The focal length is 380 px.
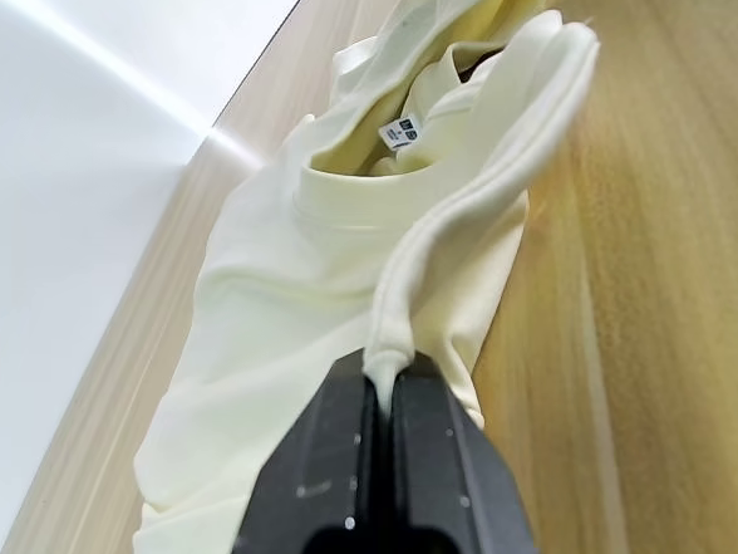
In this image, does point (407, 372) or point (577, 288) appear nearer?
point (407, 372)

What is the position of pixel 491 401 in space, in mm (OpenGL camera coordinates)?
(39, -40, -117)

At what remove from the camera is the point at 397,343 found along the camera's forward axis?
0.072 metres

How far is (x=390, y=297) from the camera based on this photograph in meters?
0.079

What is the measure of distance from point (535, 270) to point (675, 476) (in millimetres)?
68

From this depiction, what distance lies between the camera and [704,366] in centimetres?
8.7

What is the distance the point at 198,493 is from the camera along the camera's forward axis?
169mm

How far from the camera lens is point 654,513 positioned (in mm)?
81

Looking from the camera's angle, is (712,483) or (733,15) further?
(733,15)

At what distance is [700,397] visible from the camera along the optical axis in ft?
0.279

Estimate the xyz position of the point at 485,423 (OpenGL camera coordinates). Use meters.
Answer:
(0.037, -0.046, -0.115)

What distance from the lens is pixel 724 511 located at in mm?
73

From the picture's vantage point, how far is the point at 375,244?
16.3 cm

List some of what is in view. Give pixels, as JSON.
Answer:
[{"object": "small white label", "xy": [404, 132]}]

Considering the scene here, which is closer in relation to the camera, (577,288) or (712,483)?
(712,483)

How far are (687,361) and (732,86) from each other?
0.273ft

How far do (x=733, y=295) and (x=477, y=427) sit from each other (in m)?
0.078

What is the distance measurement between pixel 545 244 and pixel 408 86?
126 millimetres
